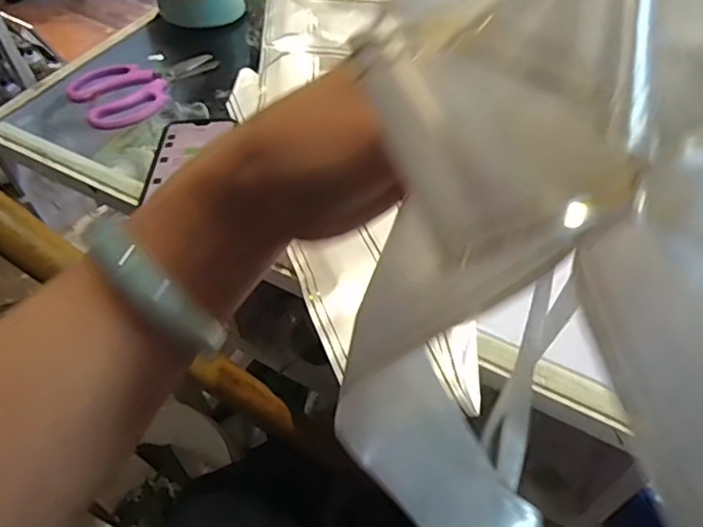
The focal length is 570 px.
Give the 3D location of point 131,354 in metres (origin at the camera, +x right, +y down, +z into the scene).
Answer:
(-0.080, 0.033, 0.208)

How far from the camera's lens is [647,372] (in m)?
0.20

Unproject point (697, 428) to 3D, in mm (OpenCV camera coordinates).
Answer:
(125, 60, 204)

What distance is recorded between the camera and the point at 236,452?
80.5 centimetres

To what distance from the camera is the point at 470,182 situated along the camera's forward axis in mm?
162

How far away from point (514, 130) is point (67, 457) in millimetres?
192

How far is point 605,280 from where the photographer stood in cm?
19.0

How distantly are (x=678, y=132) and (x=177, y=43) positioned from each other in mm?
715

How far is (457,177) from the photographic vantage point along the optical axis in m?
0.16

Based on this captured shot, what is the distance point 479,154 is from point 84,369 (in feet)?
0.51

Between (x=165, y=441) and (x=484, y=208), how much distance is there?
0.92 m

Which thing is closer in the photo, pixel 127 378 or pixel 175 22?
pixel 127 378

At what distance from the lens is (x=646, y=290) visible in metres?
0.19

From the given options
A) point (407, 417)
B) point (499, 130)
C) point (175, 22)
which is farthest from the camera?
point (175, 22)

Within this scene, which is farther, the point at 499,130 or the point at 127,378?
the point at 127,378

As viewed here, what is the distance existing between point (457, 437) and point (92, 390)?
0.21 m

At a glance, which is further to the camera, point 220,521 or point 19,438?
point 220,521

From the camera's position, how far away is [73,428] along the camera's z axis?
0.680ft

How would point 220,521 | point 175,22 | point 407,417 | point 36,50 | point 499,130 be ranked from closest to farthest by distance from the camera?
point 499,130
point 407,417
point 220,521
point 175,22
point 36,50

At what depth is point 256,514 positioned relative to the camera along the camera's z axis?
21.53 inches

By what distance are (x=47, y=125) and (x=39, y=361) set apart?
533 mm

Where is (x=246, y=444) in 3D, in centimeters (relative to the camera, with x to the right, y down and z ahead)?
(-15.1, 26.1, 81.6)

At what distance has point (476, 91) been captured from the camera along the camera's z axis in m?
0.15
